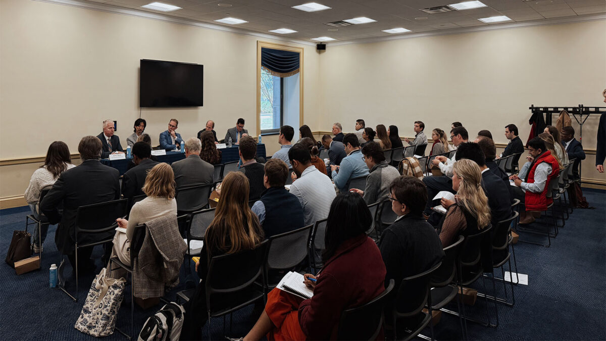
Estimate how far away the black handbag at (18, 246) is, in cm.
426.6
